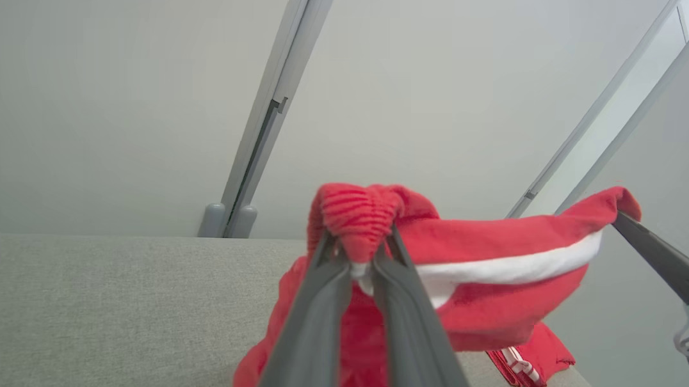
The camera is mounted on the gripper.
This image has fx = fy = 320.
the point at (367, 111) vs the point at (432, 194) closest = point at (367, 111)
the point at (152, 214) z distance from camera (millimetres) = 638
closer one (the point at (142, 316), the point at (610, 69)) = point at (142, 316)
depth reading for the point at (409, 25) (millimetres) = 636
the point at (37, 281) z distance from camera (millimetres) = 276
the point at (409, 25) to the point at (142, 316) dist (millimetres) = 654
